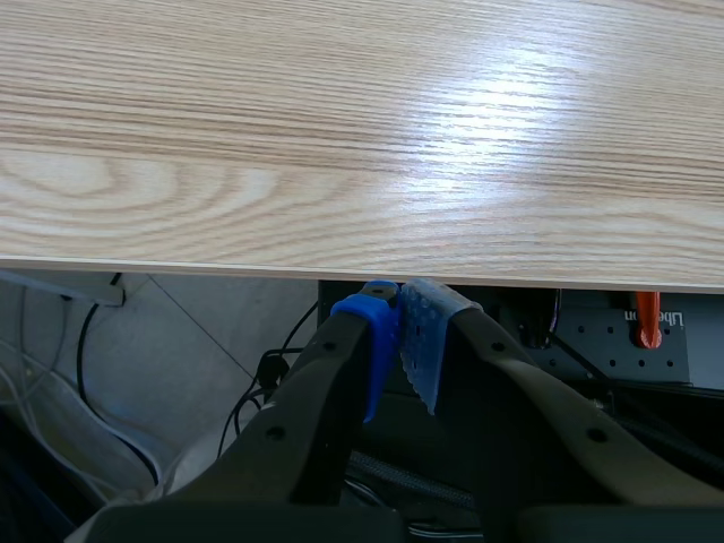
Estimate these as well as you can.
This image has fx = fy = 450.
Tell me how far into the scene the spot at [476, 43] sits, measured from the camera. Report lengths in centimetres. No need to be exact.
17 cm

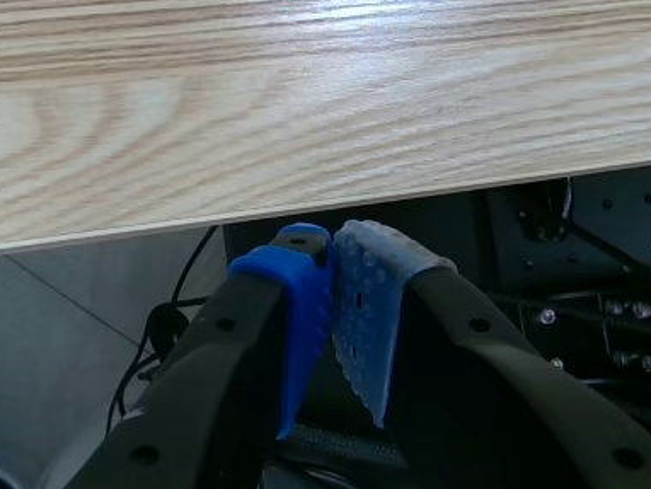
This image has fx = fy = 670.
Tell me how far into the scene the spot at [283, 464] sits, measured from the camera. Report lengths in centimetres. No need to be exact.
37 cm

